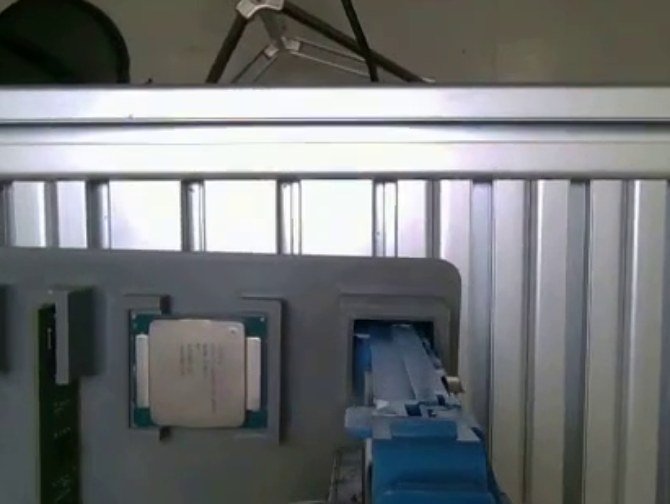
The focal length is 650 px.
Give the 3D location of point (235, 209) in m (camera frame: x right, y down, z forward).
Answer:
(-0.042, -0.018, 0.275)

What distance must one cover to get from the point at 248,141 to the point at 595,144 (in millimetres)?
147

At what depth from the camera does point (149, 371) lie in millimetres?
254

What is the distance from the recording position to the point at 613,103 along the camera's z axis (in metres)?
0.272

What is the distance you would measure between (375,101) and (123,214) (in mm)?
116

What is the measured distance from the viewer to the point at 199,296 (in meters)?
0.264

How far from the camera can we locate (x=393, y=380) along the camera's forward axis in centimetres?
16.8

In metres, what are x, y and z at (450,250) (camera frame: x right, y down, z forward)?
(0.049, -0.001, 0.273)

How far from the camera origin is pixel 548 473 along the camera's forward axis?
268 millimetres

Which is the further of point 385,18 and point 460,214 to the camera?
point 385,18

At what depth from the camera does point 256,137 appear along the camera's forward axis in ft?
0.899

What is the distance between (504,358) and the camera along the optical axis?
0.270m

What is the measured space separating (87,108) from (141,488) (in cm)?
15.9

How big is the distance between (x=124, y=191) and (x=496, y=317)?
0.166 meters

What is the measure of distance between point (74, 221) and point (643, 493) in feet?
0.882

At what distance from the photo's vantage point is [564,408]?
0.270 metres

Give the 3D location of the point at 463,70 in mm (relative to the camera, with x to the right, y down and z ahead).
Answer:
(217, -304, 1093)

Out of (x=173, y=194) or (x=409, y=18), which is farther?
(x=409, y=18)

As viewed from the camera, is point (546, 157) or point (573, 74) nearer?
point (546, 157)

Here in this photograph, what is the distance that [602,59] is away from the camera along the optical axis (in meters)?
1.083
